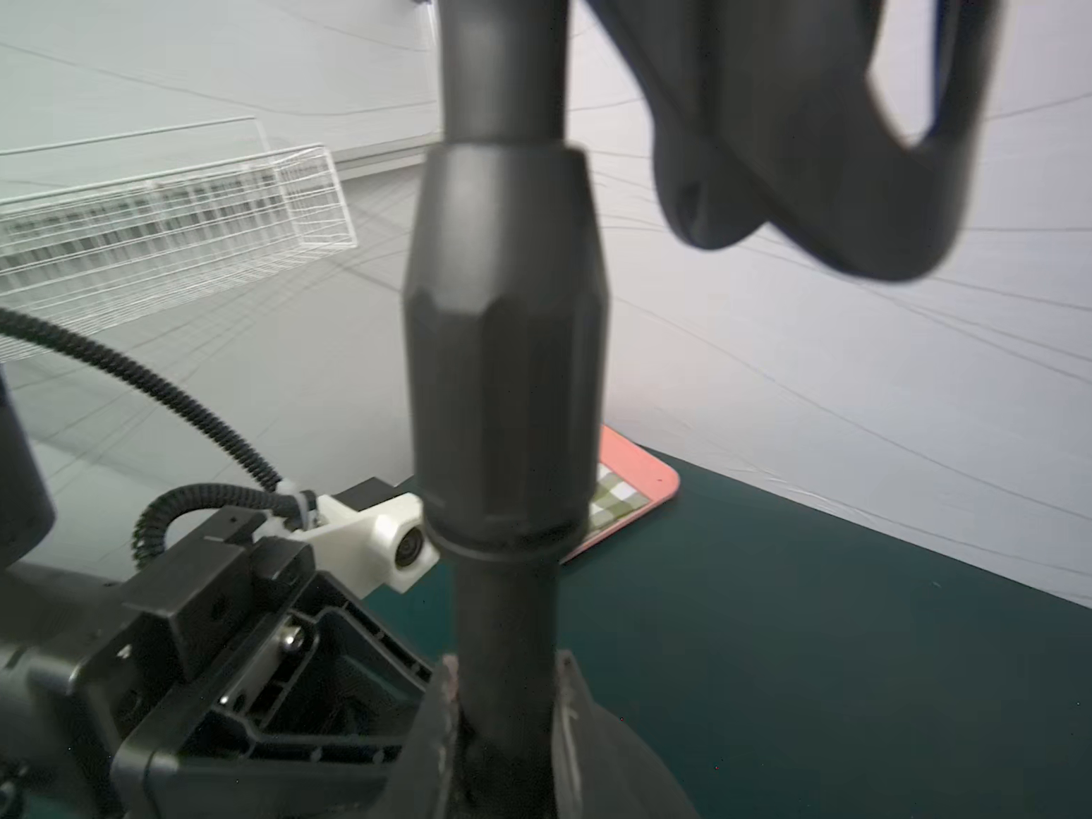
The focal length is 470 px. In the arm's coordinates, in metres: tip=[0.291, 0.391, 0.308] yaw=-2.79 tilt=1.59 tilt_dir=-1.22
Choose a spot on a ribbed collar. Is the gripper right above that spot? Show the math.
Ribbed collar: at (504, 351)
Spot straight below the gripper: below the image
Offset right in the image ~ 0.012 m
Offset up in the image ~ -0.013 m (as if seen from straight overhead; perspective puts the point's pixel above the landing spot)
Image right, in the arm's axes = (cos(yaw), sin(yaw)) = (cos(-2.79), sin(-2.79)) = (-0.939, -0.344)
Image up, in the arm's axes = (-sin(yaw), cos(yaw)) = (0.344, -0.939)
Move = offset right * image right + offset up * image up = 0.012 * (-0.939, -0.344) + (-0.013) * (0.344, -0.939) = (-0.016, 0.008) m
Goal = tip + move = (0.291, 0.391) + (-0.016, 0.008) = (0.275, 0.399) m
Distance to move = sqrt((-0.016)**2 + 0.008**2) = 0.018 m
Lined up (within 0.02 m)? 0.018 < 0.02, so yes
